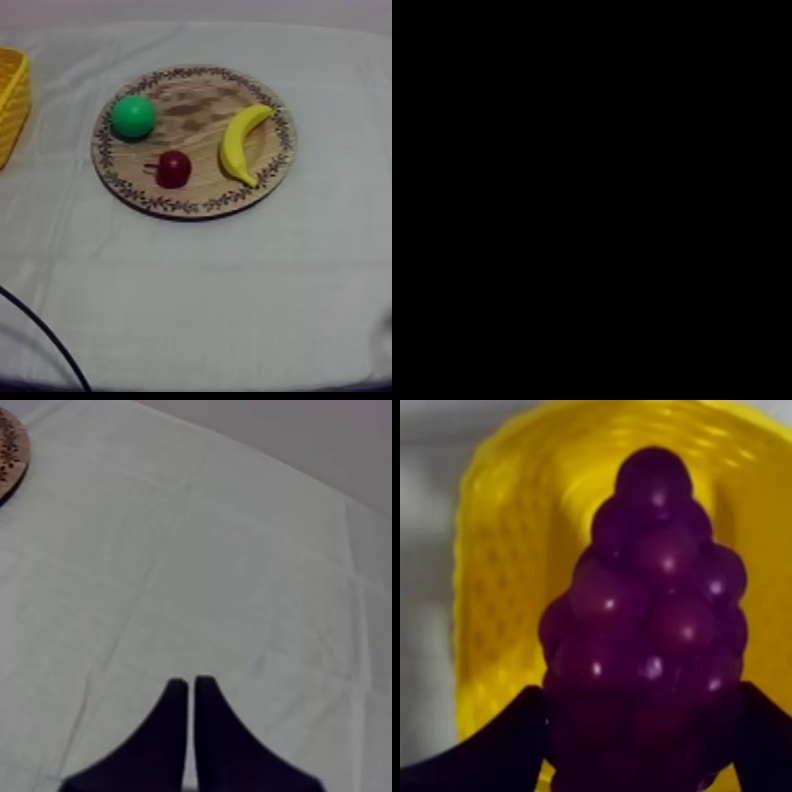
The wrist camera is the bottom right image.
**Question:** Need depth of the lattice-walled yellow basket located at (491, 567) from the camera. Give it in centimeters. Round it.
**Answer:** It's 20 cm away.

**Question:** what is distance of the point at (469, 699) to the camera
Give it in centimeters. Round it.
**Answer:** It's roughly 19 cm from the lens.

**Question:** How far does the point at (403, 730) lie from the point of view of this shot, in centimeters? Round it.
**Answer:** The point at (403, 730) sits about 32 cm away.

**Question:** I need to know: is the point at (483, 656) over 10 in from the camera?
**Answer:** No

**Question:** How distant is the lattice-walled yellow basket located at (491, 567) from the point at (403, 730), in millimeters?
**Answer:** It comes to 219 mm.

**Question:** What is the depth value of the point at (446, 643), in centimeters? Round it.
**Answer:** The point at (446, 643) sits about 30 cm away.

